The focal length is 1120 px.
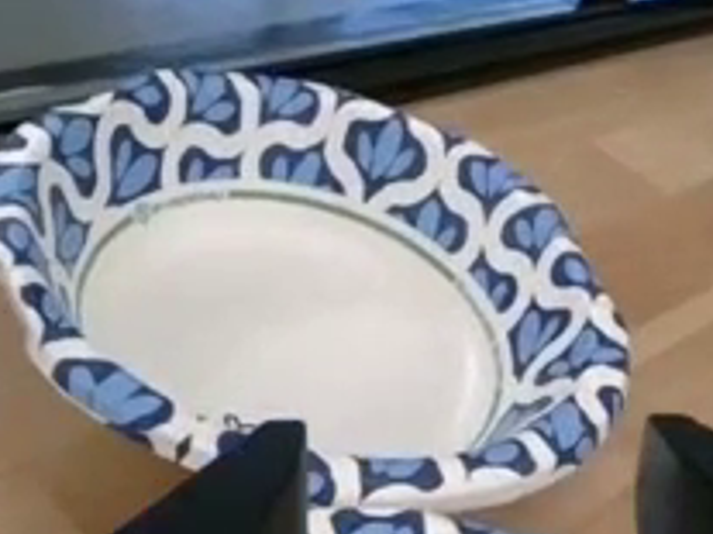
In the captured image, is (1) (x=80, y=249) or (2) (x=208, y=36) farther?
(2) (x=208, y=36)

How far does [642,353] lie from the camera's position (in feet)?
1.289

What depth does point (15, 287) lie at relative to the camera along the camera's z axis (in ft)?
0.858

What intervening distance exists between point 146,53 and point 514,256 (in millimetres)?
1948

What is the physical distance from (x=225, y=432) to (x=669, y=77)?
42.0 centimetres

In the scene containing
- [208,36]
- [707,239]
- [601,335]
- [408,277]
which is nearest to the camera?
[601,335]

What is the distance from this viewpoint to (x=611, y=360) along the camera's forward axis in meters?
0.306

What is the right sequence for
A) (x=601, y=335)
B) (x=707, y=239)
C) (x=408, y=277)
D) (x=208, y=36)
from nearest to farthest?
(x=601, y=335) < (x=408, y=277) < (x=707, y=239) < (x=208, y=36)

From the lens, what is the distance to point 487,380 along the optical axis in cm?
33.9

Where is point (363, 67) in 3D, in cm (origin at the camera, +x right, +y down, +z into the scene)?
(0.3, -8.5, 47.7)

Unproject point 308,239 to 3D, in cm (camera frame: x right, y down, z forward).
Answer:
(-1.6, -0.9, 37.1)

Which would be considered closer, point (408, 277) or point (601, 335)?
point (601, 335)

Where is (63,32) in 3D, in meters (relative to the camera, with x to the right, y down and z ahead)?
(-0.570, -0.455, 2.181)

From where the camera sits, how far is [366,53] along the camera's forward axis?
0.484 meters

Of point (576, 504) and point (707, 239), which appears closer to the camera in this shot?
point (576, 504)

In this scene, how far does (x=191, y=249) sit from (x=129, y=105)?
0.049 metres

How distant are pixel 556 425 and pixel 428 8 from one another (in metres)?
2.514

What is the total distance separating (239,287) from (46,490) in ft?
0.305

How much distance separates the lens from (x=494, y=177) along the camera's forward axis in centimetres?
37.1

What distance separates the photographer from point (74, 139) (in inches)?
12.96

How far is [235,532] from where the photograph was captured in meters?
0.079

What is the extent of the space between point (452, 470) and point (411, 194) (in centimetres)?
14.2

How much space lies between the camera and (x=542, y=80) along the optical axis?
54.5 centimetres
